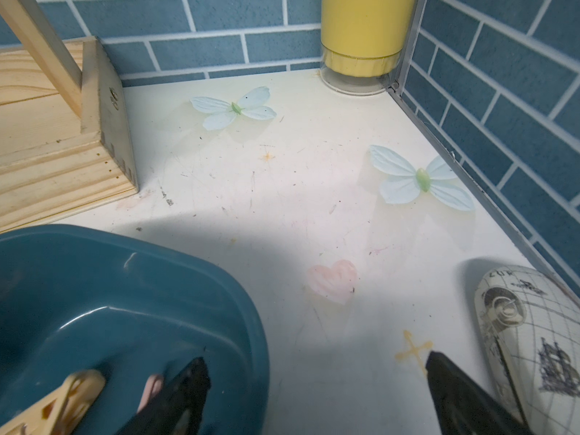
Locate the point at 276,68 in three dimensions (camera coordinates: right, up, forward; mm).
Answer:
(-18, 217, 394)

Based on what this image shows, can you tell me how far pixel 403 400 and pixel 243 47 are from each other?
424mm

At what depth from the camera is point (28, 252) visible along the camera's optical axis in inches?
5.34

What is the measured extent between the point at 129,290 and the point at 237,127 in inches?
8.10

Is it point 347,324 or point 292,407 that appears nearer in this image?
point 292,407

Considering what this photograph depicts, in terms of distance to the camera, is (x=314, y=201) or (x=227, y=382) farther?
(x=314, y=201)

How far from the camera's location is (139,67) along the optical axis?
0.371 metres

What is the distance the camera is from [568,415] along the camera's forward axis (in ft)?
0.309

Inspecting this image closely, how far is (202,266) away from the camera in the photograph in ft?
0.390

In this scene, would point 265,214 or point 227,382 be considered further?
point 265,214

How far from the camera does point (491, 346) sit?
12.9 cm

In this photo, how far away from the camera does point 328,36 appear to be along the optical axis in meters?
0.325

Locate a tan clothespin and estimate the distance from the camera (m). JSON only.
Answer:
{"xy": [58, 399], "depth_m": 0.132}

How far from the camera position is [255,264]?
0.189 m

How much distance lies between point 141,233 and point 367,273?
0.185m

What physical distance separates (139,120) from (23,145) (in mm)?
112

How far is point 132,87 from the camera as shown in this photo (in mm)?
377

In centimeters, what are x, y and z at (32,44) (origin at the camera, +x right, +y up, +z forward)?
(-20.8, 13.1, 22.5)
